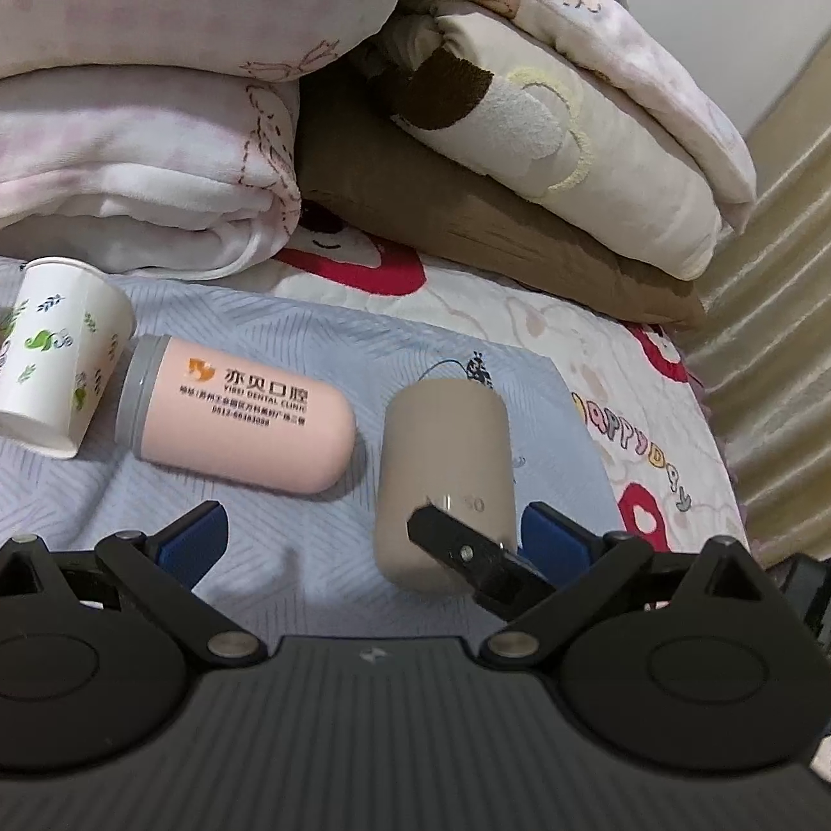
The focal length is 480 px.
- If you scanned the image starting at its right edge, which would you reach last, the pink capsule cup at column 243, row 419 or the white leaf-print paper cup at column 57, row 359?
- the white leaf-print paper cup
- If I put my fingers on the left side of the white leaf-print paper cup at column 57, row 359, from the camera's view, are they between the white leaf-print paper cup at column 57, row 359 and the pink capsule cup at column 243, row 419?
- no
